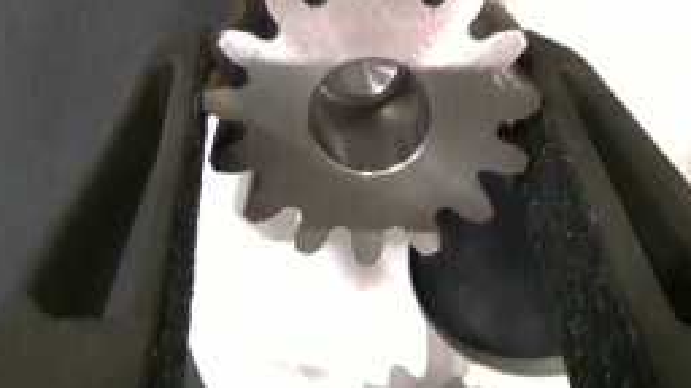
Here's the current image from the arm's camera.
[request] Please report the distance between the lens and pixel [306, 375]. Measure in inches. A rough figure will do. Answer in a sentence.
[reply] The range from the camera to pixel [306, 375] is 7 inches.
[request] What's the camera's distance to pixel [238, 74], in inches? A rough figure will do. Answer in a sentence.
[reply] Pixel [238, 74] has a depth from the camera of 4 inches.
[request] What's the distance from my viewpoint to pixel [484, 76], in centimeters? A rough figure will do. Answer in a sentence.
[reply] In camera coordinates, pixel [484, 76] has a depth of 11 centimeters.
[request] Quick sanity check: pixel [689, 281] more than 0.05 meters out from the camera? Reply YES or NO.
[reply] YES.
